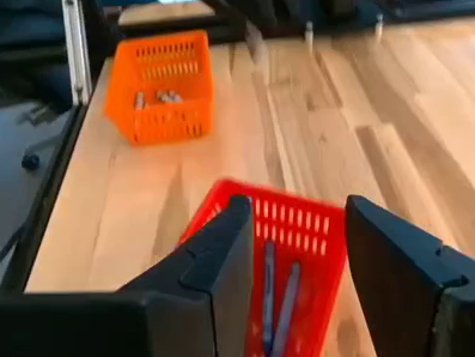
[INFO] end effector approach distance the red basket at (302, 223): 16.9 cm.
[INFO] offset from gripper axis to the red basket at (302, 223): Right 1.5 cm, then down 10.9 cm.
